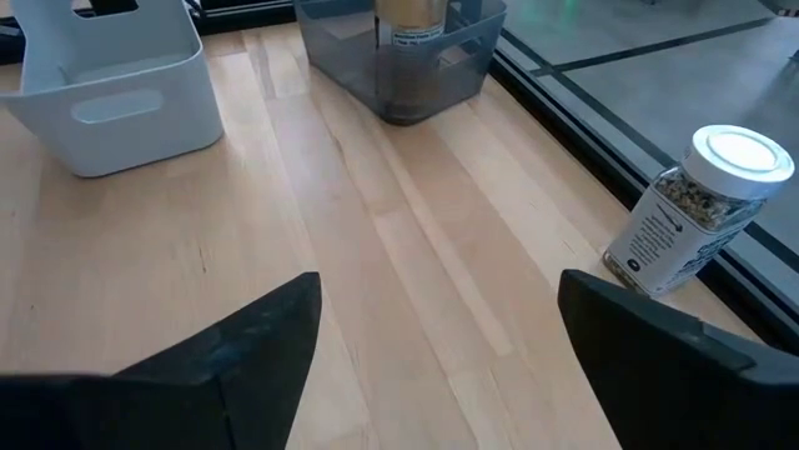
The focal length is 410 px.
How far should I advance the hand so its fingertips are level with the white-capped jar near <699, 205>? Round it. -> Approx. 0.11 m.
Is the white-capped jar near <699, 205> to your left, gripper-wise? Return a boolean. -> False
